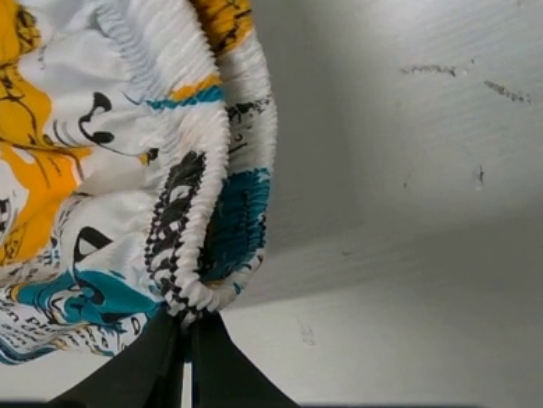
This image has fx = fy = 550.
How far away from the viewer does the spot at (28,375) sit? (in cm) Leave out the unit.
32.5
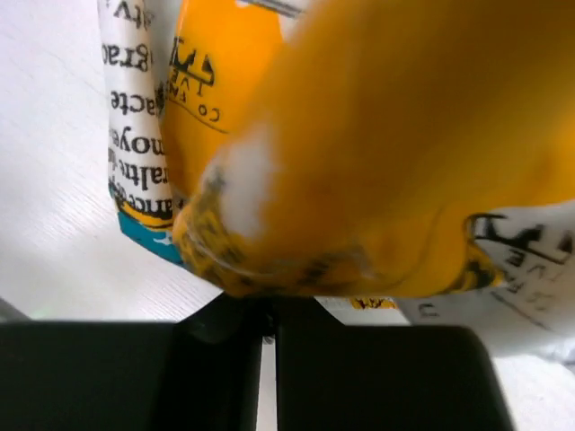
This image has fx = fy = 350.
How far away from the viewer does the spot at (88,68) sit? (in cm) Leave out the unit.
12.7
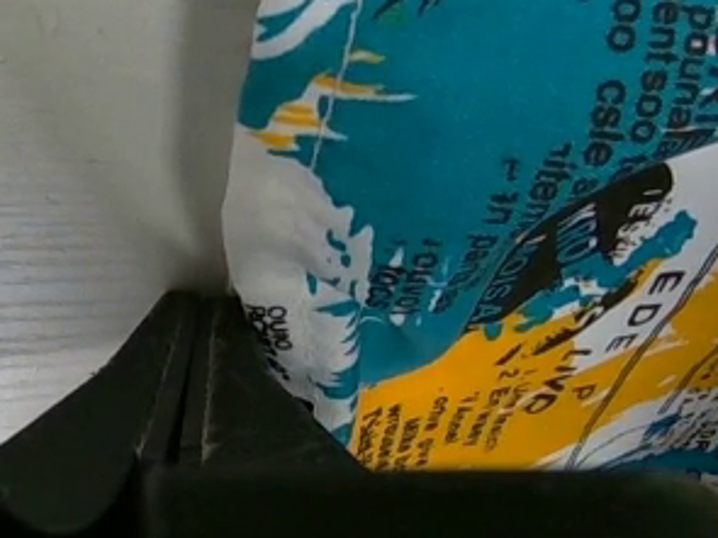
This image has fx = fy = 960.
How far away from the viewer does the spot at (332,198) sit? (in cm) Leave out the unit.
12.3
